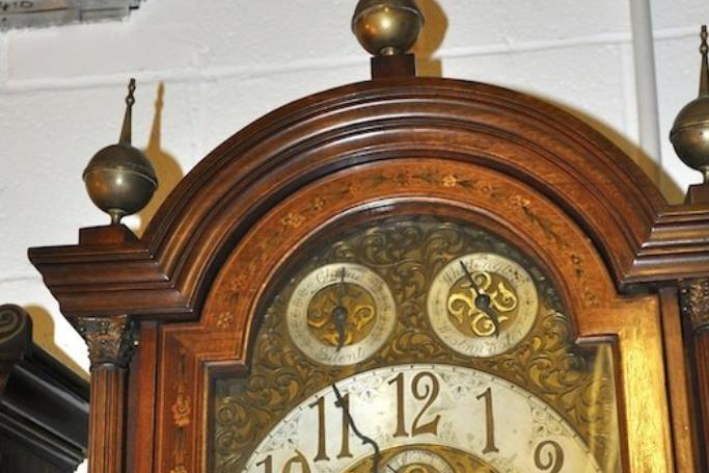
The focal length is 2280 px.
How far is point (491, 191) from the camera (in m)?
1.786
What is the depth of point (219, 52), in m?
2.210
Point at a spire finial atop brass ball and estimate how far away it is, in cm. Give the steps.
Pixel: (707, 125)
Opposite edges: (705, 26), (708, 181)
Apparent size = sqrt((708 - 705)^2 + (181 - 26)^2) = 155 px
Real size: about 12.0 cm
Depth = focal length * real size / apparent size = 2280 * 12.0 / 155 = 176.5 cm
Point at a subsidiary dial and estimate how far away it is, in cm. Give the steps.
Pixel: (341, 314)
Opposite edges: (290, 335), (391, 293)
Apparent size = sqrt((391 - 290)^2 + (335 - 293)^2) = 109 px
Real size: about 8.6 cm
Depth = focal length * real size / apparent size = 2280 * 8.6 / 109 = 179.9 cm
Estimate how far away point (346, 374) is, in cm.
177.7
